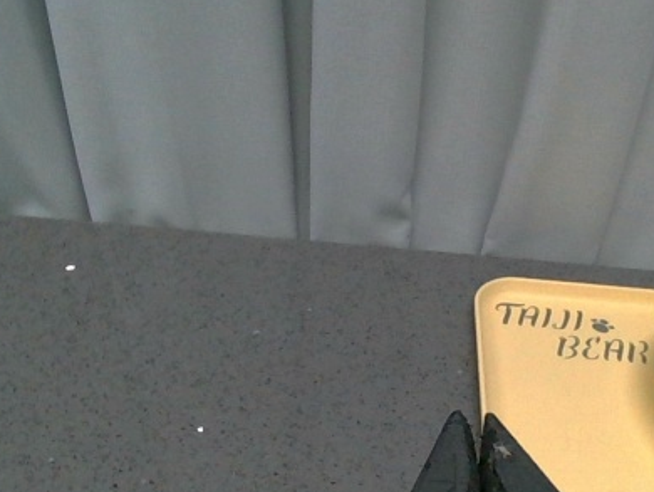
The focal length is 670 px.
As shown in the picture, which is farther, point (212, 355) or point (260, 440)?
point (212, 355)

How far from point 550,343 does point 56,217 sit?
0.430 meters

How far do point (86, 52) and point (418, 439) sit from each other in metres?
0.361

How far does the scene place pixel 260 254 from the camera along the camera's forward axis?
21.94 inches

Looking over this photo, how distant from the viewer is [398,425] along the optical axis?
39.6 cm

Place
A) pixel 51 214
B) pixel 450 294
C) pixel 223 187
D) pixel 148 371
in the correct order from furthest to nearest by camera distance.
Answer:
pixel 51 214 > pixel 223 187 > pixel 450 294 > pixel 148 371

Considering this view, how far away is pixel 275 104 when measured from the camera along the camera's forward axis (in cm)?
51.2

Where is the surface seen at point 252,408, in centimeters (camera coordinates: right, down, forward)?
(-4.5, 10.0, 40.9)

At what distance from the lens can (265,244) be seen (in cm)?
57.2

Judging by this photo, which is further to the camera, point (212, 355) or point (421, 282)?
point (421, 282)

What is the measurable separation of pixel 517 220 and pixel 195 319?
0.261m

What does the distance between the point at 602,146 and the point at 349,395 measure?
264 mm

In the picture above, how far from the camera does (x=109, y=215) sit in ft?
1.956

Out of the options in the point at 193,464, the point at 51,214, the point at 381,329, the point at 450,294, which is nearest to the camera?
the point at 193,464

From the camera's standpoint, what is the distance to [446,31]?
467 mm

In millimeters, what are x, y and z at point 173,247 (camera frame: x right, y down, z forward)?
(-124, 3, 565)

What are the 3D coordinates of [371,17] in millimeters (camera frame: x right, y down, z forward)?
(30, -149, 456)

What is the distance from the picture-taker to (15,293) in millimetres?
512

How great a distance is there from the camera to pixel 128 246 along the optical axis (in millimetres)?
567

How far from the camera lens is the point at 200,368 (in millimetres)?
439

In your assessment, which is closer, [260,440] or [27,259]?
[260,440]

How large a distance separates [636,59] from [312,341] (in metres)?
0.293

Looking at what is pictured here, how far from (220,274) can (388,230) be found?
0.462 feet
